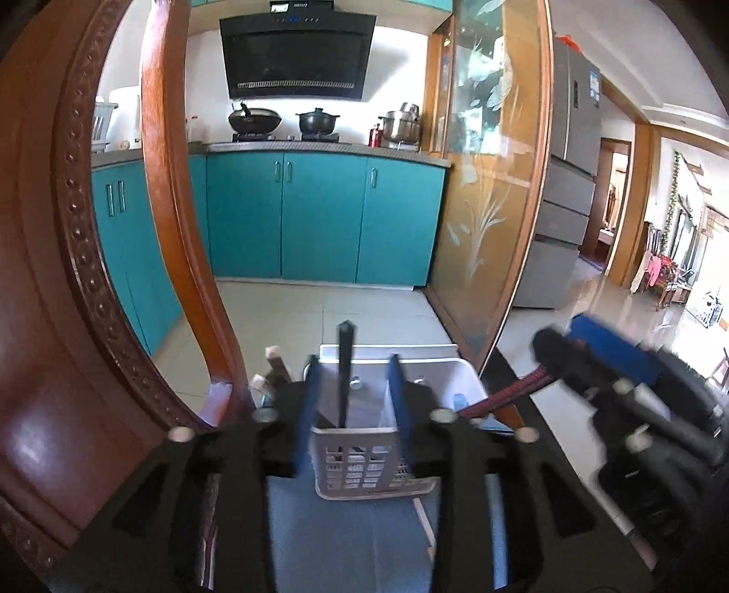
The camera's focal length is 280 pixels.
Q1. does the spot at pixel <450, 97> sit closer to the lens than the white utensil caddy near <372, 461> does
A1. No.

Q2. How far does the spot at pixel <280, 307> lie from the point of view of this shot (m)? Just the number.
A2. 1.360

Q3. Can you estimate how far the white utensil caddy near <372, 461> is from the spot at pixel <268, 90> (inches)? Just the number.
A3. 76.1

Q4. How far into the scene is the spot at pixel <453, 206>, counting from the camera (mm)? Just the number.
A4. 1318

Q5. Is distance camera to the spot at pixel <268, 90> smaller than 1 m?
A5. No.

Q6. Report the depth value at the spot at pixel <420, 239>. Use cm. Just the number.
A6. 149.5

